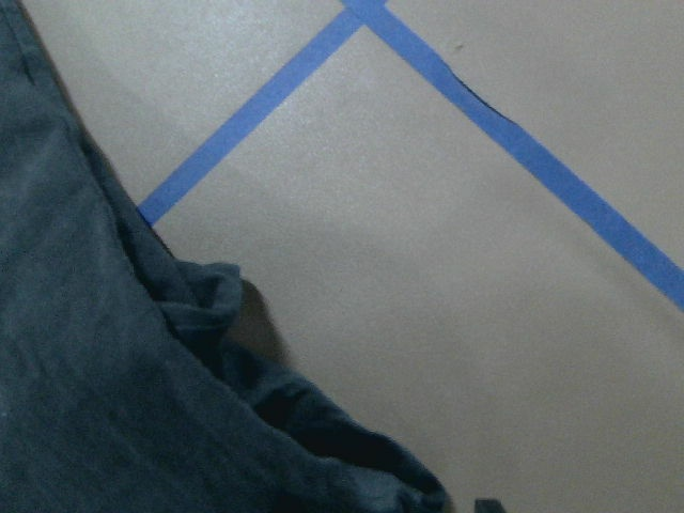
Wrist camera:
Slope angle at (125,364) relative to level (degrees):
8°
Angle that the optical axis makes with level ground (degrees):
78°
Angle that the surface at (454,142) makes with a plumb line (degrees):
90°
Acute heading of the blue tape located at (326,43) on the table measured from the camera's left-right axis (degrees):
44°
